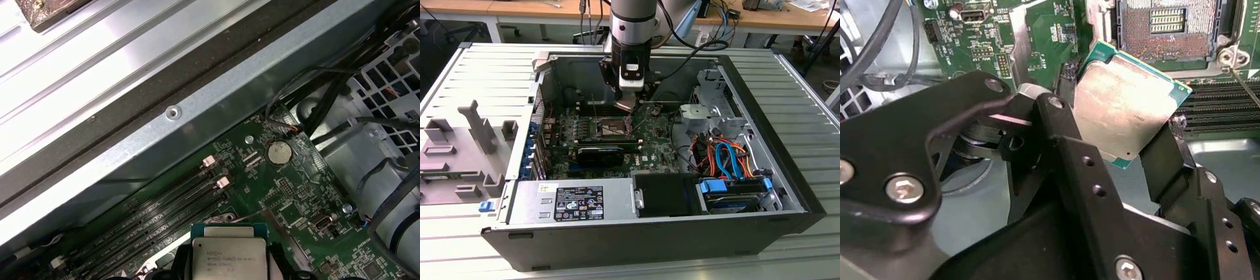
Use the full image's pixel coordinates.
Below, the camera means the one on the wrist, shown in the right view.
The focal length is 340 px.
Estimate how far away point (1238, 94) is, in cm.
22.4
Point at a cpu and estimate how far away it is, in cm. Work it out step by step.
Pixel: (1128, 104)
Edges: (1075, 85), (1159, 129)
Size in pixels = sqrt((1159 - 1075)^2 + (129 - 85)^2) = 95 px
Physical size: about 4.2 cm
Depth = focal length * physical size / size in pixels = 340 * 4.2 / 95 = 15.0 cm
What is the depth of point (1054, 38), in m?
0.20
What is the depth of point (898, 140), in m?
0.07
